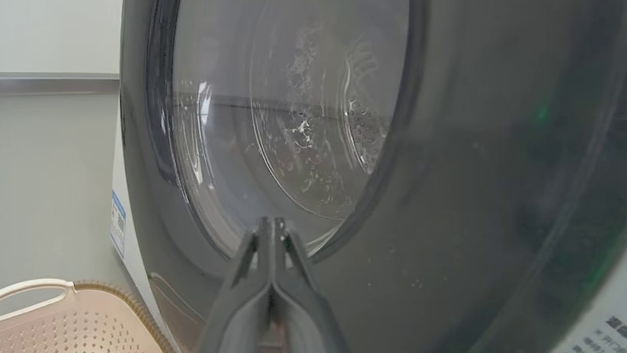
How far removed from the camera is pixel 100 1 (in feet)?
3.110

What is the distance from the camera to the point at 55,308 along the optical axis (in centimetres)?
39.3

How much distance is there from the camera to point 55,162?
746mm

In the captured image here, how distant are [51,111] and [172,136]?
759mm

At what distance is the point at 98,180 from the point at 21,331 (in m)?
0.435

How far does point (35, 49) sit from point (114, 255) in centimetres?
68.5

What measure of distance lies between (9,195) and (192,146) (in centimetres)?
51.8

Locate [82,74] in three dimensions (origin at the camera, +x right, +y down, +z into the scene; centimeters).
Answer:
(-67.3, -30.2, 102.4)

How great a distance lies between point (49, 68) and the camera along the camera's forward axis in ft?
3.132

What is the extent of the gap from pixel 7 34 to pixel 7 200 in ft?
1.675

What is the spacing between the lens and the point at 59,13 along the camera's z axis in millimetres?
898

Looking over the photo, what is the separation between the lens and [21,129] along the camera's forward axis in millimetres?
787

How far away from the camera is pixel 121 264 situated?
0.603m

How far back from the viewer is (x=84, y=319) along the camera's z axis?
412 mm

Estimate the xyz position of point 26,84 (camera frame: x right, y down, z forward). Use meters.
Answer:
(-0.789, -0.259, 0.936)

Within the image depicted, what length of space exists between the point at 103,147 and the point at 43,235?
1.046 feet

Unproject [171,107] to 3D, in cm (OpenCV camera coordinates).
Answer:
(-14.5, -7.1, 37.3)

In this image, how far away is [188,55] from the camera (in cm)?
36.0
